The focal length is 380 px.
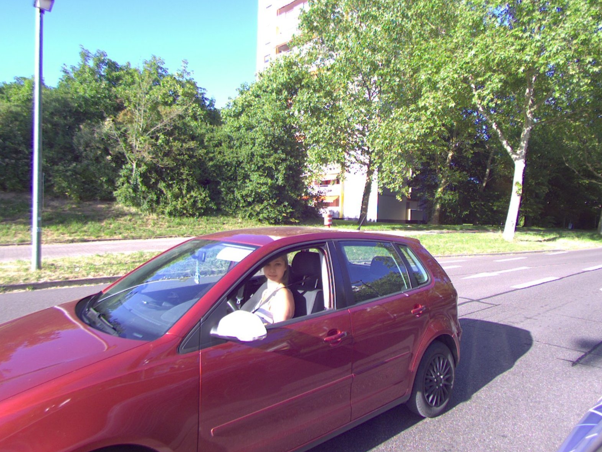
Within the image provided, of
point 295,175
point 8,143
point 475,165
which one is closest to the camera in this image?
point 8,143

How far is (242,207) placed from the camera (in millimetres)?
21761

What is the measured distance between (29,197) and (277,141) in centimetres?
1301

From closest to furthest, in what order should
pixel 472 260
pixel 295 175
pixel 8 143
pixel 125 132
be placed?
pixel 472 260 → pixel 8 143 → pixel 125 132 → pixel 295 175

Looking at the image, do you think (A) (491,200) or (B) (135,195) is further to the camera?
(A) (491,200)

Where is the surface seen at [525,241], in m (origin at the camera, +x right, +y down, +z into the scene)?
(12.70, 0.83, 21.86)

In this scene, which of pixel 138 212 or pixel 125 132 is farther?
pixel 125 132

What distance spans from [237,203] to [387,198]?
28059 mm

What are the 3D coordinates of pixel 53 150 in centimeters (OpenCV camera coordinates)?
(-1221, -356, 1854)

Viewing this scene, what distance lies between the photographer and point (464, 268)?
1223 centimetres

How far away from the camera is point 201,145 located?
22.1 meters

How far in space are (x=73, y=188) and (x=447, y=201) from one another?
107 ft

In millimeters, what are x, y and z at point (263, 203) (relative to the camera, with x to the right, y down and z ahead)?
(-2198, -1290, 22041)

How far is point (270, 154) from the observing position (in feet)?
74.5

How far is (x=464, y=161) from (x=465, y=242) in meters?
24.6

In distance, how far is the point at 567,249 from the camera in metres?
21.0

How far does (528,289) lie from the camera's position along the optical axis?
8969 millimetres

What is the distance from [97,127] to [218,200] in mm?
7351

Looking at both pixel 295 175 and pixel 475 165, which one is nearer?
pixel 295 175

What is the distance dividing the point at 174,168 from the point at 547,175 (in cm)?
4009

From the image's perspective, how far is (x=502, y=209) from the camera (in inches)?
1612

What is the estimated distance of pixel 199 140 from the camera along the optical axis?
22895mm

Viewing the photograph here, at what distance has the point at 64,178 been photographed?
59.3ft
